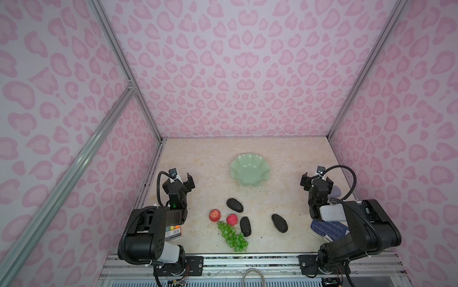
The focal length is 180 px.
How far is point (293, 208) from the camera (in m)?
0.913
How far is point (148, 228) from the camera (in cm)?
50.4
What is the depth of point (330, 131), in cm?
122.2
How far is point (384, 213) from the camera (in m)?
0.483
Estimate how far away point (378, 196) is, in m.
0.869
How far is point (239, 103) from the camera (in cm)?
107.3
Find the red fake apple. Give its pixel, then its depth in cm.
(214, 215), 84.6 cm
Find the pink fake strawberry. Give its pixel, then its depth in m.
(232, 219), 0.830 m
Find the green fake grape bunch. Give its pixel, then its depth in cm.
(237, 242), 76.0 cm
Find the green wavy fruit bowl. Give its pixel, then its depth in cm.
(248, 169), 105.5 cm
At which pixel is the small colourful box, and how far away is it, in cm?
(173, 231), 82.9 cm
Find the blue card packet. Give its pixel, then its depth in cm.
(331, 230), 82.1 cm
